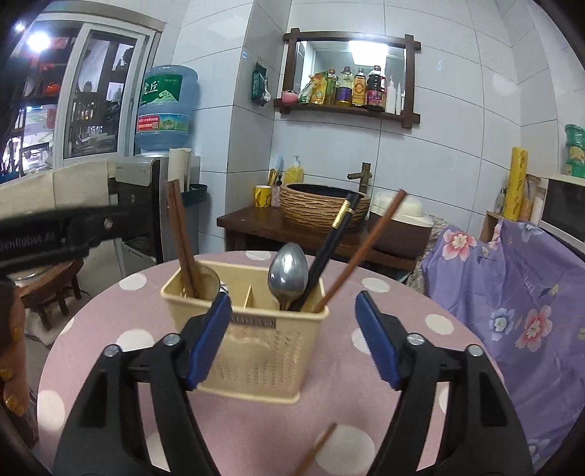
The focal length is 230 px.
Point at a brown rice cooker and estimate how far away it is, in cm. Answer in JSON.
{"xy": [405, 237], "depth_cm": 64.9}
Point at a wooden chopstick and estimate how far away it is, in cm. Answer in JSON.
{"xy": [401, 195], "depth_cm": 14.8}
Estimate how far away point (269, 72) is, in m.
0.961
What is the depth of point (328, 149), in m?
1.113
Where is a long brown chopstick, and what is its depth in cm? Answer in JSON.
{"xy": [173, 189], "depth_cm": 19.1}
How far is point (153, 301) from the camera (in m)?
0.356
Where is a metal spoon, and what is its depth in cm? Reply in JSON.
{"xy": [289, 268], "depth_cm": 19.5}
